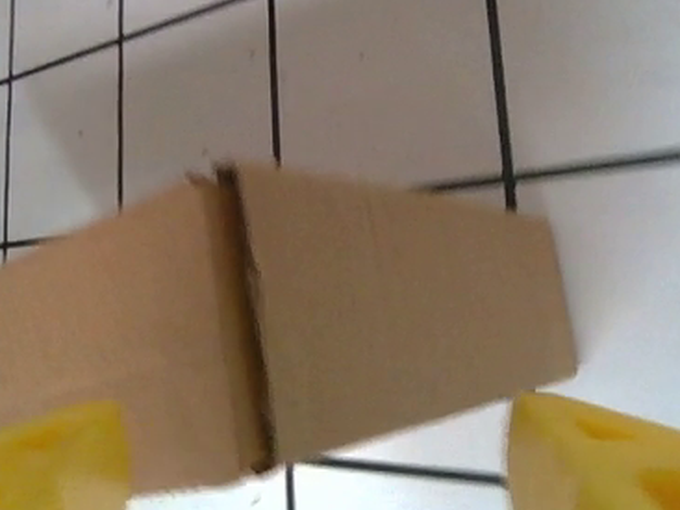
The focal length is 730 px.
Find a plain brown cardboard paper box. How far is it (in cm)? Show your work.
Location: (271, 316)
Endpoints: (150, 200), (235, 479)
Size in the image = sqrt((235 - 150)^2 + (479 - 200)^2) = 292 px
Actual size ≈ 4.8 cm
Distance = focal length * actual size / size in the image = 730 * 4.8 / 292 = 12.0 cm
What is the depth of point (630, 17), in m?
0.24
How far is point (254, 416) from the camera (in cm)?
11.6
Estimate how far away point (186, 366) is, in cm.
12.2
